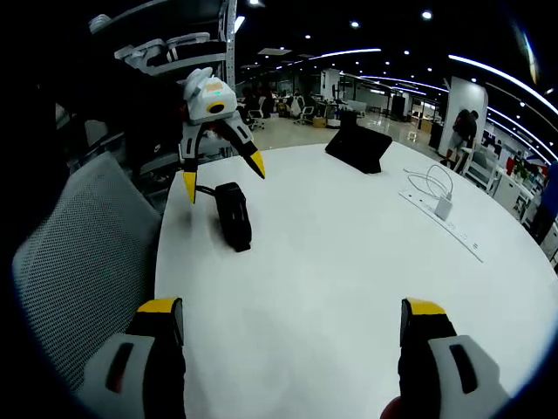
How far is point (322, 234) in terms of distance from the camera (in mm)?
316

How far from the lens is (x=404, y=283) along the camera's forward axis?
0.740ft

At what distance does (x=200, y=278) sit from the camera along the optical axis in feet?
0.787

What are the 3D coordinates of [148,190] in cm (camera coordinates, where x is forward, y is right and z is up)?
(128.6, -120.2, 20.9)

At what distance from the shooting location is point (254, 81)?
4890mm

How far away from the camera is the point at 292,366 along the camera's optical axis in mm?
150

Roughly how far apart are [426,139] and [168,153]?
633.8cm

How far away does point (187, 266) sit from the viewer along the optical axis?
10.09 inches

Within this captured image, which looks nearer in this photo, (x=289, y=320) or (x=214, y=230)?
(x=289, y=320)

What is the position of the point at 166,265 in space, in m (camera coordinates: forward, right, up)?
(0.254, -0.198, -0.085)

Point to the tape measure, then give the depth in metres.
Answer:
(234, 216), 0.268 metres

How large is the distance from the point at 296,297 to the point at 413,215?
33.3cm

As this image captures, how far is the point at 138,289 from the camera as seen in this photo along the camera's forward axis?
0.207 meters

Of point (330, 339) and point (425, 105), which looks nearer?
point (330, 339)

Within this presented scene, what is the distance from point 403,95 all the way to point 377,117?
1497 millimetres

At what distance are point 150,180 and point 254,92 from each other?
4.405m

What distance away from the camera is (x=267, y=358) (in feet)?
0.517

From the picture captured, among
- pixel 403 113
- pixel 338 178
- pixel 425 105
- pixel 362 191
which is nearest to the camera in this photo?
pixel 362 191
